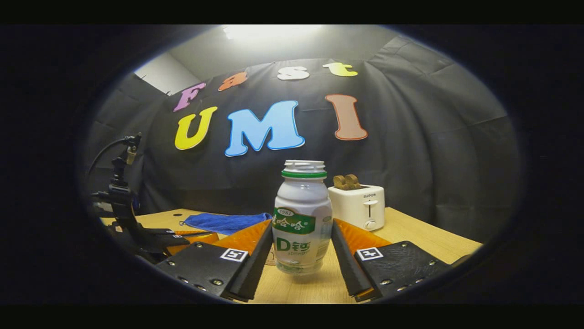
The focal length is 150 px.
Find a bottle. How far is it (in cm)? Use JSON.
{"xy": [303, 209], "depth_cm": 11.5}
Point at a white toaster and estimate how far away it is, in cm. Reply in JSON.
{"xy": [357, 204], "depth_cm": 32.2}
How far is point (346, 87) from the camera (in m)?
0.556
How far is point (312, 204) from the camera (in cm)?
11.6
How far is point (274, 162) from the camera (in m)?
0.606
